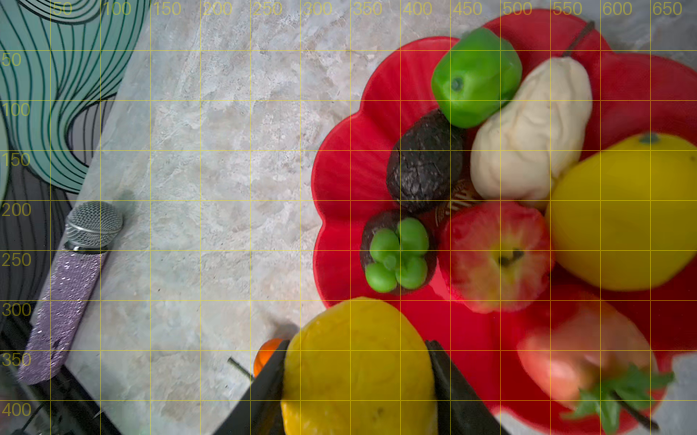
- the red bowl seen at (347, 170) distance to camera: 8.2 inches
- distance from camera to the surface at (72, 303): 12.6 inches
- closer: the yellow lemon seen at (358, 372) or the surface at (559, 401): The yellow lemon seen at (358, 372)
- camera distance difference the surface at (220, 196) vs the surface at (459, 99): 5.8 inches
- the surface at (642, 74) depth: 5.7 inches
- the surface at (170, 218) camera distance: 12.4 inches
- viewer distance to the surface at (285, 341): 3.5 inches
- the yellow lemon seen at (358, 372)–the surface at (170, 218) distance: 13.6 inches
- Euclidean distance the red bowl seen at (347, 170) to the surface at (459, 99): 3.8 inches
